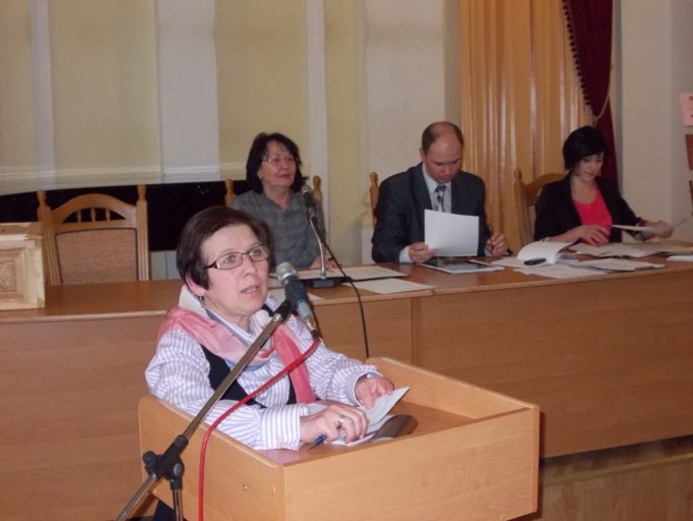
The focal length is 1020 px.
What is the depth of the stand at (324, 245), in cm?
370.2
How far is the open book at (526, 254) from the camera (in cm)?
414.1
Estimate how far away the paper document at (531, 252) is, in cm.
414.1
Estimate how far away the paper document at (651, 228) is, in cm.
438.6
